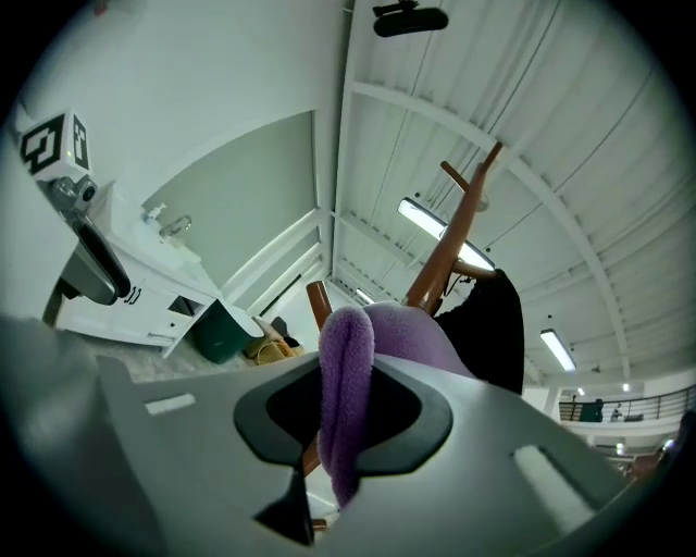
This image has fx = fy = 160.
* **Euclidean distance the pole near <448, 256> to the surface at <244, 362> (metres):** 2.69
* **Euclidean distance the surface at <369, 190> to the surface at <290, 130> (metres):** 1.20
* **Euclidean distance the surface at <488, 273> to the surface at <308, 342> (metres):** 4.94
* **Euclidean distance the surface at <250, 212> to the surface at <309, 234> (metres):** 1.34
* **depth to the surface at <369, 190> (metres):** 2.08
